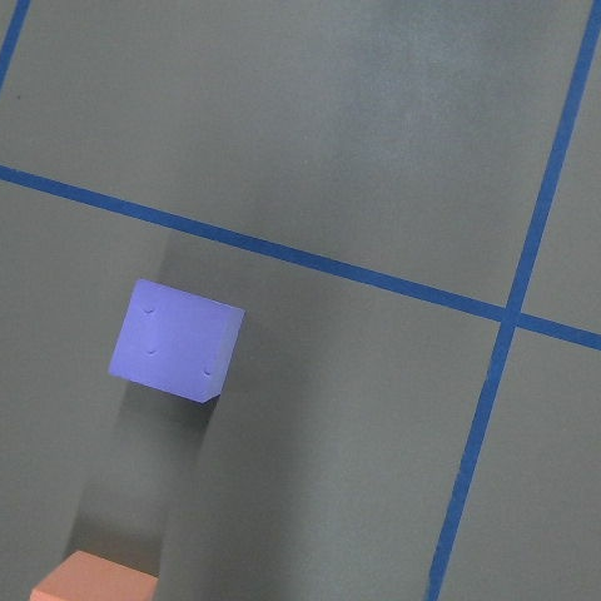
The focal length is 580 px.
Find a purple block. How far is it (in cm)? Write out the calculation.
Position in the image: (175, 339)
Edge pixels: (161, 390), (191, 294)
Size in the image = √((191 − 161)² + (390 − 294)²) = 101 px
Actual size ≈ 6.0 cm
Distance from the camera = focal length × actual size ÷ size in the image = 580 × 6.0 ÷ 101 = 34.5 cm
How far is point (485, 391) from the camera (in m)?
0.391
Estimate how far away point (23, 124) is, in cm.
42.6
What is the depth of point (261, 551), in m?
0.395
